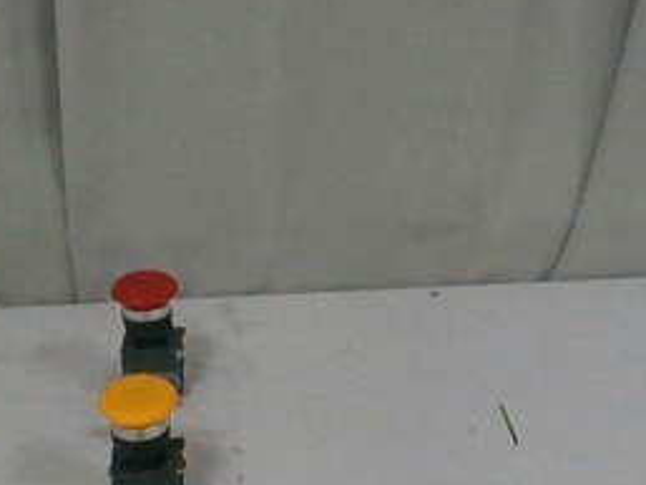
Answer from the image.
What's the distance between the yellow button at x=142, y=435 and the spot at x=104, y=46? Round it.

0.24m

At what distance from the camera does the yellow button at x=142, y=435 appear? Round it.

0.46m

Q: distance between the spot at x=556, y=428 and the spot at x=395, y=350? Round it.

0.12m

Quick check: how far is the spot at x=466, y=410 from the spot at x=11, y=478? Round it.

0.26m

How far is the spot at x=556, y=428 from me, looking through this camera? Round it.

0.58m

